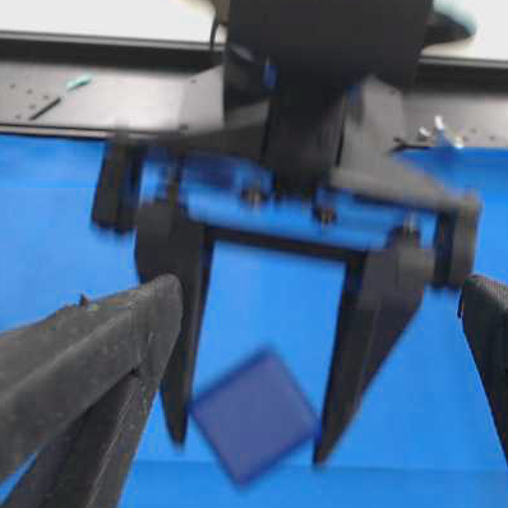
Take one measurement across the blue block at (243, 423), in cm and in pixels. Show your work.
True span: about 3.2 cm
Endpoints: (211, 445), (299, 387)
Apparent span = sqrt((299 - 211)^2 + (445 - 387)^2) = 105 px
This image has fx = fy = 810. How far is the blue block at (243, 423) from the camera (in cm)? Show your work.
Depth = focal length * true span / apparent span = 810 * 3.2 / 105 = 24.7 cm
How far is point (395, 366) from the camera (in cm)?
52.2
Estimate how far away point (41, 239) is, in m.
0.59
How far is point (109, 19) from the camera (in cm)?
85.0
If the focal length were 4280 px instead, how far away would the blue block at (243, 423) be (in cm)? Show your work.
Depth = focal length * true span / apparent span = 4280 * 3.2 / 105 = 130.4 cm
